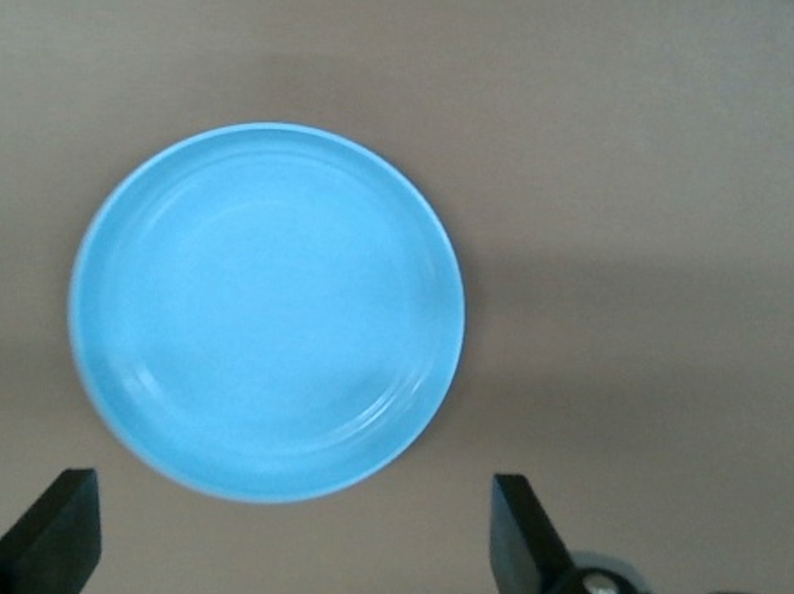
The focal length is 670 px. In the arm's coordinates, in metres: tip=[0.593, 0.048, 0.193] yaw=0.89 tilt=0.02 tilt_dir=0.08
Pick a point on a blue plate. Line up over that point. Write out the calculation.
Blue plate: pixel (267, 312)
Where the gripper would land: (315, 311)
Error right in the picture ≈ -0.026 m
Error up in the picture ≈ 0.000 m
Picture right, in the arm's axes = (cos(yaw), sin(yaw)) = (cos(0.89), sin(0.89)) = (0.629, 0.777)
Picture up, in the arm's axes = (-sin(yaw), cos(yaw)) = (-0.777, 0.629)
Move = error right × picture right + error up × picture up = -0.026 × (0.629, 0.777) + 0.000 × (-0.777, 0.629) = (-0.016, -0.020) m
Goal = tip + move = (0.593, 0.048) + (-0.016, -0.020) = (0.577, 0.028) m
Length of the move = √((-0.016)² + (-0.020)²) = 0.026 m
Lined up before moving (within 0.02 m)? 0.026 ≥ 0.02, so no
